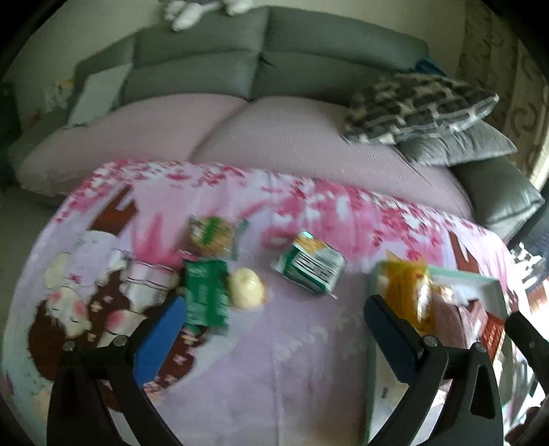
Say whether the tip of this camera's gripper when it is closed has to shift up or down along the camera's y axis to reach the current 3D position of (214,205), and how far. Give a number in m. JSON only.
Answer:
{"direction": "up", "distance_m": 0.078}

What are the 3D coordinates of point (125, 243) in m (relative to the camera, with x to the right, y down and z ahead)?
(-0.199, 0.009, 0.232)

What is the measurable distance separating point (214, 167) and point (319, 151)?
213 millimetres

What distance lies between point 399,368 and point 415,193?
403mm

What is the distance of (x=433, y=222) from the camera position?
0.30 meters

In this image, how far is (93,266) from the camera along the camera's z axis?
20.4 cm

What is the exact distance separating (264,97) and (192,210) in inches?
27.57

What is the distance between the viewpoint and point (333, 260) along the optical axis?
0.22 meters

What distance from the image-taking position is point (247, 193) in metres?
0.31

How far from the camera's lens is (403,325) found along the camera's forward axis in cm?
7.5

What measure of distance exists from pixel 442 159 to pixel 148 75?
49.44 inches

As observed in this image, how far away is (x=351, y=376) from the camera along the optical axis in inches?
6.52

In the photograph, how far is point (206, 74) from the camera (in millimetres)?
684

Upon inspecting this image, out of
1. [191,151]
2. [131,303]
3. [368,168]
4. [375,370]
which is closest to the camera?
[375,370]

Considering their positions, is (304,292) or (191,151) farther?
(191,151)

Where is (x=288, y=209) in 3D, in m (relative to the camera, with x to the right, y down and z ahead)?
(0.021, -0.038, 0.296)

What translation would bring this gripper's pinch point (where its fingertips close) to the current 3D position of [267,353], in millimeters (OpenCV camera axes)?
(-5, 77, 49)

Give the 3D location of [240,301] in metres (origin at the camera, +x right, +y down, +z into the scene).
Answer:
(-0.032, 0.065, 0.199)

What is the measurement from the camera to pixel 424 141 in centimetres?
37.7

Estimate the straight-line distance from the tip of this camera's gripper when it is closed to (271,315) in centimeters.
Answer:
8.7

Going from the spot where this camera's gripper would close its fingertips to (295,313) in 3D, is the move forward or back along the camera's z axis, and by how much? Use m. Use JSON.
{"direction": "forward", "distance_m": 0.077}

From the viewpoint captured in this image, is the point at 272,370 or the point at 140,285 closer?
the point at 272,370

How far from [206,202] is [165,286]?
0.448 feet

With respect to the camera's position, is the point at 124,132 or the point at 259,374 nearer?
the point at 259,374

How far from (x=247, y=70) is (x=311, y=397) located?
1.02m

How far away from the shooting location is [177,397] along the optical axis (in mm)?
141

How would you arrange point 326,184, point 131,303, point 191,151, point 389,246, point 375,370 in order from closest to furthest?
point 375,370
point 131,303
point 389,246
point 326,184
point 191,151
